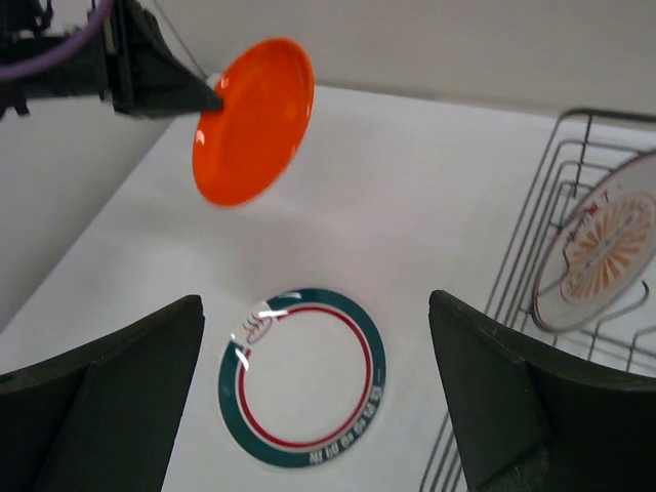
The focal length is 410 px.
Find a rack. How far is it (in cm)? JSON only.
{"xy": [570, 159], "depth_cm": 50.0}
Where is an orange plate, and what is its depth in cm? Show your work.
Location: (247, 142)
Edges: (214, 203), (292, 41)
Size in pixels = sqrt((292 - 214)^2 + (203 - 41)^2) = 180 px
Real size ≈ 15.2 cm
Depth = focal length * real size / size in pixels = 410 * 15.2 / 180 = 34.6 cm
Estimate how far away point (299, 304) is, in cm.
49.8
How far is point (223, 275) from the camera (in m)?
0.564
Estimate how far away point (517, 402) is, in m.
0.079
